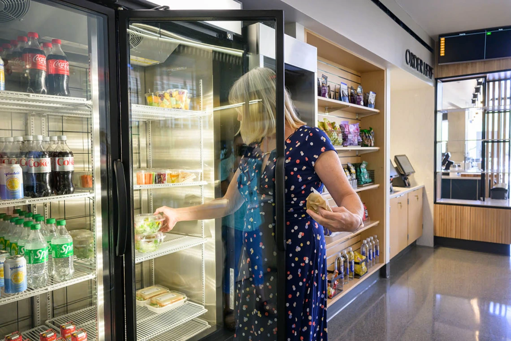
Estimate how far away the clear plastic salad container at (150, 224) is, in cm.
168.5
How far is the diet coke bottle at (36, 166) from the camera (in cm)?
155.0
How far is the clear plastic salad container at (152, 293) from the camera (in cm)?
188.6
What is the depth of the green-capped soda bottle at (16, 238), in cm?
160.8
